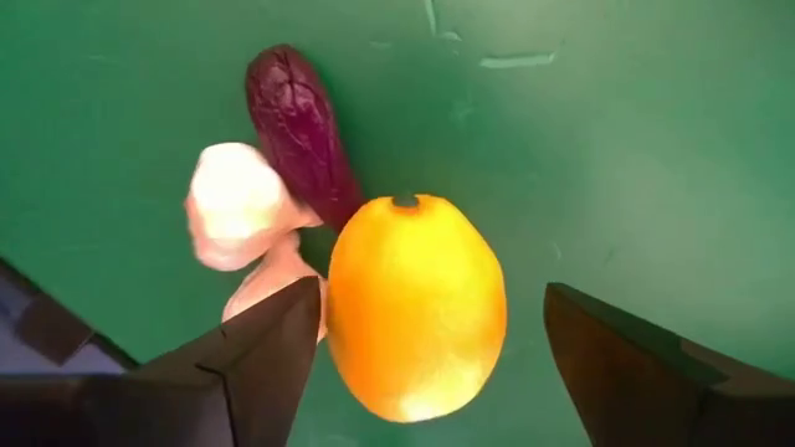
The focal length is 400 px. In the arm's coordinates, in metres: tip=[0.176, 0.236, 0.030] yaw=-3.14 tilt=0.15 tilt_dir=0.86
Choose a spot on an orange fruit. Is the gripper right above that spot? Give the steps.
Orange fruit: at (417, 308)
Going straight down, the gripper lands at: (437, 292)
Error right in the image ≈ -0.004 m
Error up in the image ≈ 0.015 m (measured in the arm's xy plane; from this camera angle, the point appears below the landing spot)
Image right, in the arm's axes = (cos(yaw), sin(yaw)) = (cos(-3.14), sin(-3.14)) = (-1.000, -0.002)
Image up, in the arm's axes = (-sin(yaw), cos(yaw)) = (0.002, -1.000)
Move = error right · image right + error up · image up = -0.004 · (-1.000, -0.002) + 0.015 · (0.002, -1.000) = (0.004, -0.015) m
New position = tip + move = (0.176, 0.236) + (0.004, -0.015) = (0.180, 0.221) m
Distance to move = √(0.004² + (-0.015)²) = 0.016 m
Lined up (within 0.02 m)? 0.016 < 0.02, so yes
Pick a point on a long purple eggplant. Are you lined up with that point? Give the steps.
Long purple eggplant: at (291, 111)
Going straight down, the gripper lands at: (437, 292)
Error right in the image ≈ -0.037 m
Error up in the image ≈ 0.047 m
Image right, in the arm's axes = (cos(yaw), sin(yaw)) = (cos(-3.14), sin(-3.14)) = (-1.000, -0.002)
Image up, in the arm's axes = (-sin(yaw), cos(yaw)) = (0.002, -1.000)
Move = error right · image right + error up · image up = -0.037 · (-1.000, -0.002) + 0.047 · (0.002, -1.000) = (0.037, -0.047) m
New position = tip + move = (0.176, 0.236) + (0.037, -0.047) = (0.213, 0.189) m
Distance to move = √(0.037² + (-0.047)²) = 0.060 m
Lined up (within 0.02 m)? 0.060 ≥ 0.02, so no
